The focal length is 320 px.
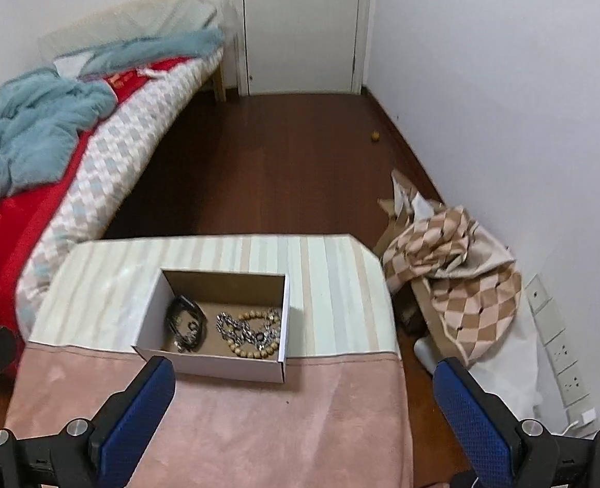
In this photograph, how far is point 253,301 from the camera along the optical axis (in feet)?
1.446

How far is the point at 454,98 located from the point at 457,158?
9.47 inches

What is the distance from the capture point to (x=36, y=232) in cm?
49.2

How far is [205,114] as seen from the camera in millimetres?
2002

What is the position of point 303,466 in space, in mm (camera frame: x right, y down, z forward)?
(3, 248, 296)

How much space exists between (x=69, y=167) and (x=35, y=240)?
0.860ft

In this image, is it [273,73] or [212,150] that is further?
[273,73]

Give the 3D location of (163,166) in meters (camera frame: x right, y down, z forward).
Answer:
(-0.714, -0.416, 1.535)

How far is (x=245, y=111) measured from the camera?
79.01 inches

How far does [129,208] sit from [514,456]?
4.960ft

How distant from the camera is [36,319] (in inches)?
16.03

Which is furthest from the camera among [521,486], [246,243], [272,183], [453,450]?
[272,183]

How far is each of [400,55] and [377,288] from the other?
1.583 meters

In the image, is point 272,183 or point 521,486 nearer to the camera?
point 521,486

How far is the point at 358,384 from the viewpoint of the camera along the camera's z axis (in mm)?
368

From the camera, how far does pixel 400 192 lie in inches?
38.20

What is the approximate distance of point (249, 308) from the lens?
44.4 cm

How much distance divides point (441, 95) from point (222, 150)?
112.0cm

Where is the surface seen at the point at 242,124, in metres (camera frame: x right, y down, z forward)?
(-0.353, -0.735, 1.850)

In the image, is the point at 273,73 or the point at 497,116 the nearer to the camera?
the point at 497,116

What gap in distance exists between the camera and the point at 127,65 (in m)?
1.457

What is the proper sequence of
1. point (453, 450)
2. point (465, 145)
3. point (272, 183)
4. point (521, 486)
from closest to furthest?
point (521, 486) → point (453, 450) → point (465, 145) → point (272, 183)

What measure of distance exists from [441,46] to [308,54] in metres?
1.265
